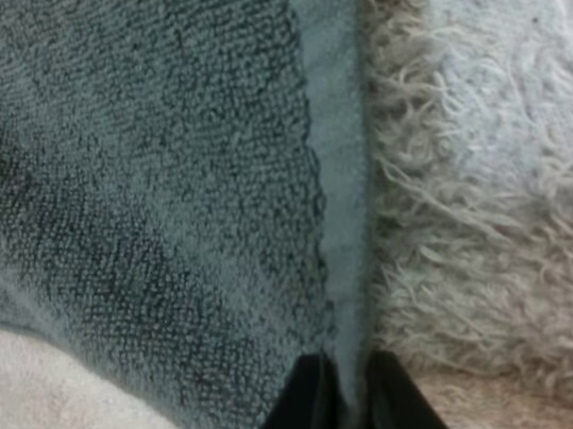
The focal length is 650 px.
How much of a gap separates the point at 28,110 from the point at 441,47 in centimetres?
10.8

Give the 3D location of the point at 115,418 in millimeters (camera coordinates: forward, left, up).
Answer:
(223, 58, -70)

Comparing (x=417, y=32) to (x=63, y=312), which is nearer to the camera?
(x=417, y=32)

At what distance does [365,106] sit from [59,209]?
98mm

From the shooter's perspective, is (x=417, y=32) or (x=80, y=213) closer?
(x=417, y=32)

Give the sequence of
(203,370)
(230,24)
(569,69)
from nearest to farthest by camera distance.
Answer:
(569,69) < (230,24) < (203,370)

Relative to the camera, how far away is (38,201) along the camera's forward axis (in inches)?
6.95

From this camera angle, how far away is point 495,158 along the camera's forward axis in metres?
0.104

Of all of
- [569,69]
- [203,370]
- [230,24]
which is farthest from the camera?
[203,370]

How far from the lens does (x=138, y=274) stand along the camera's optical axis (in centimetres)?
15.8

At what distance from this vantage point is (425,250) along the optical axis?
0.117m

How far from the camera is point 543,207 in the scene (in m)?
0.102

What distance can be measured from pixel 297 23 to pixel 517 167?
44 millimetres

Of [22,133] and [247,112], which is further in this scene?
[22,133]

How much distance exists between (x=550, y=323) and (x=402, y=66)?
50 millimetres

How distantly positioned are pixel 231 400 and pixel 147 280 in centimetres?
3.5

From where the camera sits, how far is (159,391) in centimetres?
16.4

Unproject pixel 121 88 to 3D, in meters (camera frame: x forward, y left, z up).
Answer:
(0.142, 0.035, 0.027)

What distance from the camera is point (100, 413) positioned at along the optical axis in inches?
9.03

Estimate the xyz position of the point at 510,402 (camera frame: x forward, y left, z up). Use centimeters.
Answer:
(11.5, -4.1, -3.4)

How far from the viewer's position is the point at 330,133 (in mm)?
113

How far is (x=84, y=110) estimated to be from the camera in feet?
0.501
